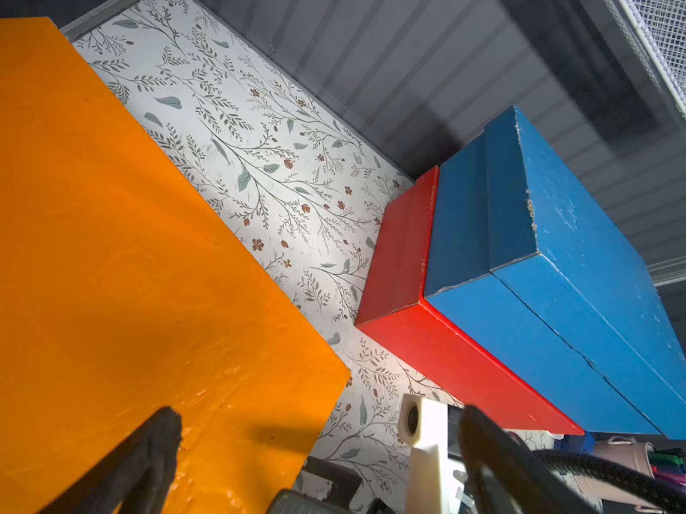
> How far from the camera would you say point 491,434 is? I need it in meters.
About 0.083 m from the camera.
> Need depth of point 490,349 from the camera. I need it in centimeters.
The camera is 35.9 cm from point 490,349.
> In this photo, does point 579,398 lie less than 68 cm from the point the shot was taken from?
Yep.
